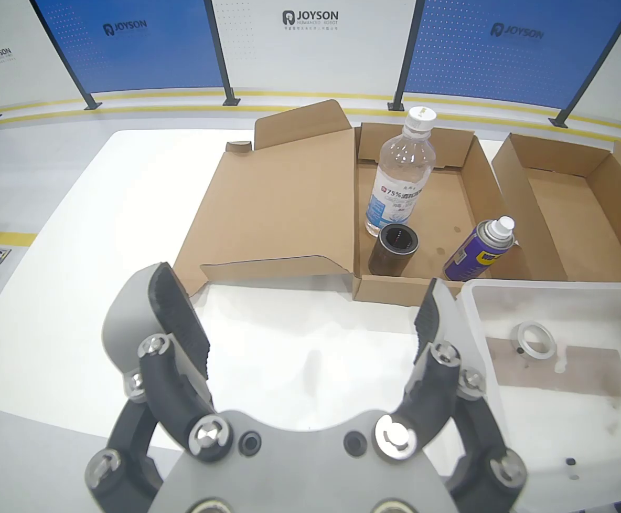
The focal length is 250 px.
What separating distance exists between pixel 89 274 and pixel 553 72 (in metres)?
3.05

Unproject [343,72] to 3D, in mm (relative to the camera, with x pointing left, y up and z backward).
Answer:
(-271, 1517, -2079)

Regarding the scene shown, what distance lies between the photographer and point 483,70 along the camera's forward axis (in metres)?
1.94

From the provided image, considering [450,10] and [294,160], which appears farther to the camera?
[450,10]

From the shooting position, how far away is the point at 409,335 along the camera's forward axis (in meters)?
0.32

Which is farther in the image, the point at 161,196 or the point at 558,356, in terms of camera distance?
the point at 161,196

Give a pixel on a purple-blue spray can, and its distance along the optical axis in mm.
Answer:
[475,252], 306 mm

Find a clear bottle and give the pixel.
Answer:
[400, 171]

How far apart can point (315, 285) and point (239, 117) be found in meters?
2.28

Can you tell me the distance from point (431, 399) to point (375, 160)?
49.0cm

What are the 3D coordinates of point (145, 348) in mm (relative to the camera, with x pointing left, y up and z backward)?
(55, -31, -79)

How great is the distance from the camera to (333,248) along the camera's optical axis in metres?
0.32

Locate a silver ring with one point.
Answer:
[537,339]

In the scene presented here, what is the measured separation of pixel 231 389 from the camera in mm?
287

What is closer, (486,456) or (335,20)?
(486,456)

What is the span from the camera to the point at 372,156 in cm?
49.1

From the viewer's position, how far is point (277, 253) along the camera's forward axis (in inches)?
13.38

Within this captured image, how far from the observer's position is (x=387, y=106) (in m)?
2.20

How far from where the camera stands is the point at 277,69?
2093 millimetres

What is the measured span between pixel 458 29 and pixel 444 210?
2183 mm

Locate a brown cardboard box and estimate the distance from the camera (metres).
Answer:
(281, 199), 0.404 metres
